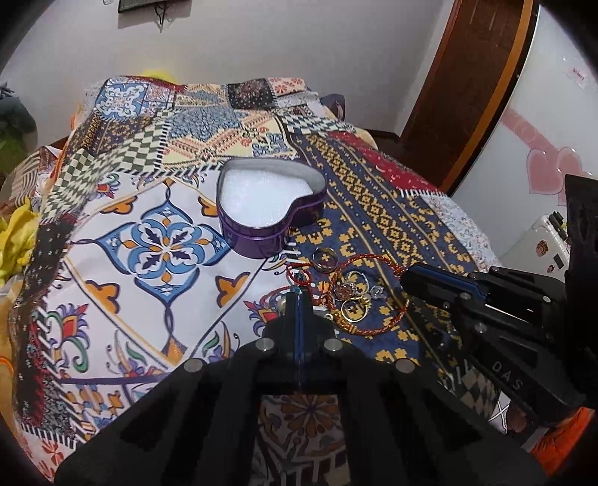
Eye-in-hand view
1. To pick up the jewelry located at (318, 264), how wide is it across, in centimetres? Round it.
2 cm
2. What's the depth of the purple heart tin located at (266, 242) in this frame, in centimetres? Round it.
17 cm
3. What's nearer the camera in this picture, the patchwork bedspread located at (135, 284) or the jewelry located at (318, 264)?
the patchwork bedspread
